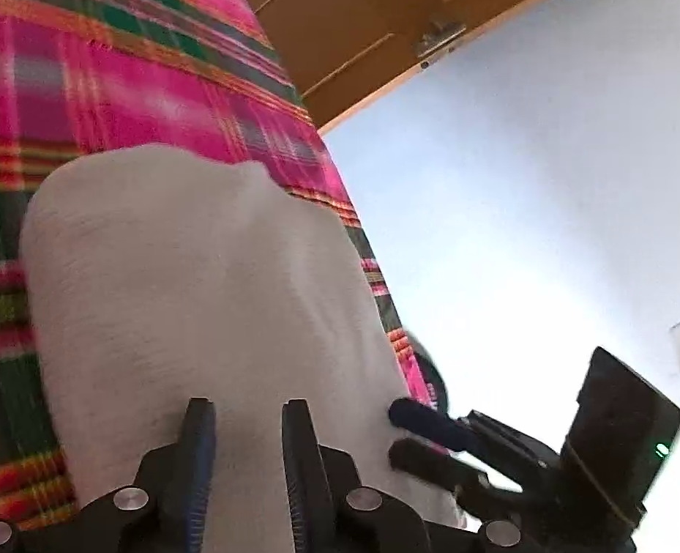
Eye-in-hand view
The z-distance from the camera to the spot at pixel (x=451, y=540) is eight centimetres.
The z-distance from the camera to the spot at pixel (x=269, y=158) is thirty-seven centimetres.
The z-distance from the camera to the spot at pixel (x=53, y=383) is eleven centimetres.
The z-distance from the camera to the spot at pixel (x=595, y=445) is twenty-three centimetres.
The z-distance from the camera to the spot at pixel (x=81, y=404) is eleven centimetres.
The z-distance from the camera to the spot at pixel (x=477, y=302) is one hundred forty-nine centimetres.
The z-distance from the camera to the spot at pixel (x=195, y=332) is fourteen centimetres.
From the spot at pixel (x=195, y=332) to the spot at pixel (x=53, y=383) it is five centimetres.
